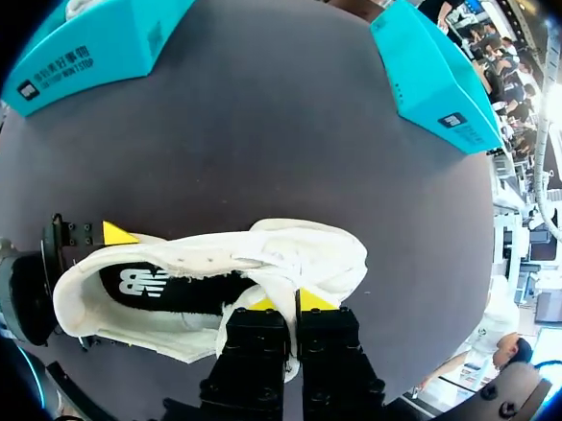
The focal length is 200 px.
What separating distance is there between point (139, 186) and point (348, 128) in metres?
0.275

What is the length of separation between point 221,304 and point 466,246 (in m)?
0.571

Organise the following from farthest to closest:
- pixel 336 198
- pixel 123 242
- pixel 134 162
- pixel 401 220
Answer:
pixel 401 220 > pixel 336 198 > pixel 134 162 > pixel 123 242

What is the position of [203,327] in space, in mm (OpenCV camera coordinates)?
(-67, 98, 141)

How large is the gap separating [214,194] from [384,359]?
38.7cm

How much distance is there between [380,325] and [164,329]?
0.299 meters

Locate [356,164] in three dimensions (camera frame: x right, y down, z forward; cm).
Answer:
(10.3, -6.4, 25.8)

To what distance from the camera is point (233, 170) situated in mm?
212

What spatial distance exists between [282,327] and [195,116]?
0.743 ft

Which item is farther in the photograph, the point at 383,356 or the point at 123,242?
the point at 383,356

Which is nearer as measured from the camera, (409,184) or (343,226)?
(343,226)

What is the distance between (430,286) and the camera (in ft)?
0.977

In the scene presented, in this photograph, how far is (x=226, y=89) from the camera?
21.4 centimetres

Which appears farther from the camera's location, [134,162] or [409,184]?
[409,184]

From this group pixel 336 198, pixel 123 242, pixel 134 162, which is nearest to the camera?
pixel 123 242

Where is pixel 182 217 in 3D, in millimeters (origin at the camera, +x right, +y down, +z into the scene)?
(-103, 7, 193)

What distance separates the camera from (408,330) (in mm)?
276

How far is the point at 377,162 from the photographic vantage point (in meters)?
0.269

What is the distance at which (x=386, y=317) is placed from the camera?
259mm

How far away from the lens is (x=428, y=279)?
29.5 cm

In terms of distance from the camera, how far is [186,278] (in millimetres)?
144

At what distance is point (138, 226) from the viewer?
7.02 inches

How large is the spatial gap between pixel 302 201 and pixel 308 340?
17.4cm
